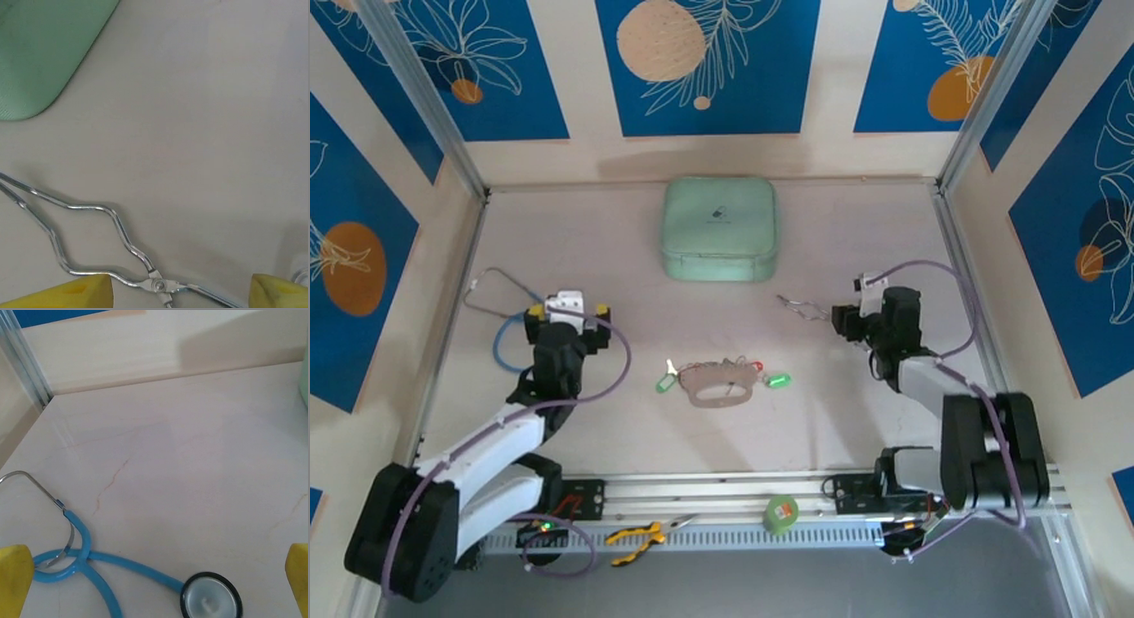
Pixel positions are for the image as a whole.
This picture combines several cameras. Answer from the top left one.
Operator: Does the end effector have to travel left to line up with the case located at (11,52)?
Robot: Yes
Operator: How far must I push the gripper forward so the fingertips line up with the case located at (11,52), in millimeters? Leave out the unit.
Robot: 137
